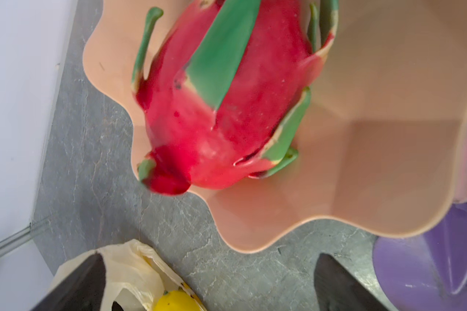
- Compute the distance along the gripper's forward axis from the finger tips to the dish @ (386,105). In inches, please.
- 2.2 inches from the fingertips.
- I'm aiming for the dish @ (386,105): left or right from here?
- Right, I think.
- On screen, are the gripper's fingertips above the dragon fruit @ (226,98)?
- No.
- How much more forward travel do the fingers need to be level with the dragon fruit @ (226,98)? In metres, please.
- The dragon fruit @ (226,98) is 0.043 metres ahead.
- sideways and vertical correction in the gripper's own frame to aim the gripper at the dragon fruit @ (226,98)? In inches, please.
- The gripper should go 0.4 inches to the right and 1.9 inches up.
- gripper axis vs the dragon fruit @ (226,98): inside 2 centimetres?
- no
